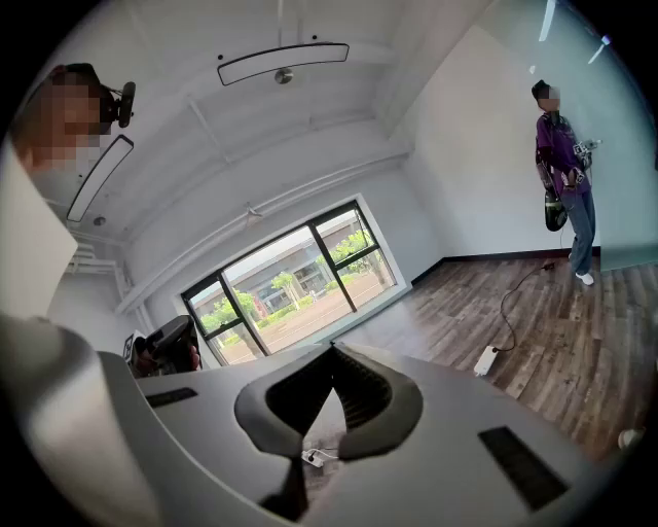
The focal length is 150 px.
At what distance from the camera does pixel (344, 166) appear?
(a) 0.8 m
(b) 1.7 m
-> (b)
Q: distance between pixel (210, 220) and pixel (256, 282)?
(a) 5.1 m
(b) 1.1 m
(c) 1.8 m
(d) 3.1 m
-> (b)
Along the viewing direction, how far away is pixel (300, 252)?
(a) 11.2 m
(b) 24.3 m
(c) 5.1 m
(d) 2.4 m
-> (d)
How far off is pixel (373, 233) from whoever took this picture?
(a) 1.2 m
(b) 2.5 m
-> (b)
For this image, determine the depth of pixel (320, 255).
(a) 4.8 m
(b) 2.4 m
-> (b)
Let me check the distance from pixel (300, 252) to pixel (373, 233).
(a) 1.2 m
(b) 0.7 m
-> (a)
